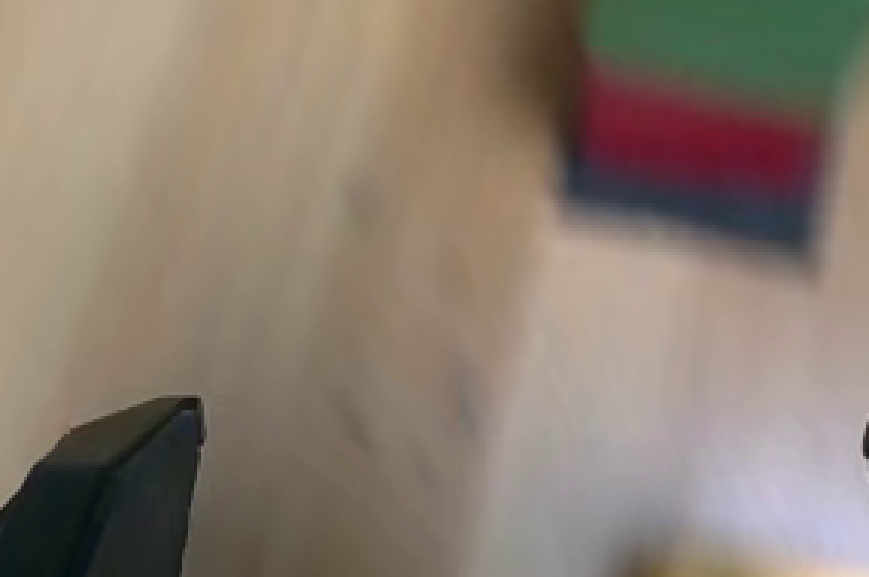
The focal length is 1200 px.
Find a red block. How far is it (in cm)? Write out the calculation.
Position in the image: (645, 129)
Opposite edges: (584, 115), (820, 173)
Size in pixels = √((820 − 584)² + (173 − 115)²) = 243 px
True size ≈ 4.5 cm
Distance from the camera = focal length × true size ÷ size in pixels = 1200 × 4.5 ÷ 243 = 22.2 cm
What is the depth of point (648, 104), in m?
0.204
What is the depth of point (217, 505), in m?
0.211
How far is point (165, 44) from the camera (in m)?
0.230
